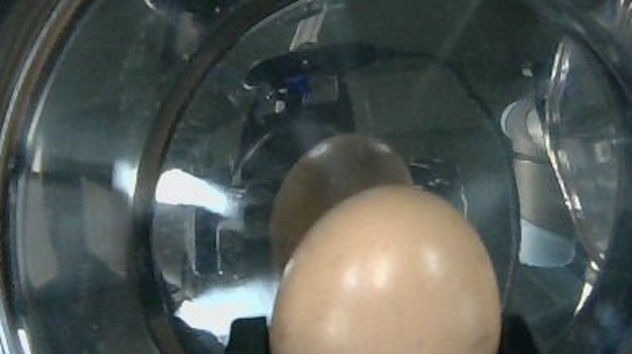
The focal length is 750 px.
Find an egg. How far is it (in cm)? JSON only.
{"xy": [387, 307], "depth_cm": 13.0}
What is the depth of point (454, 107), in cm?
18.3
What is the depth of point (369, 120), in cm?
18.1
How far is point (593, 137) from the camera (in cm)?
18.6
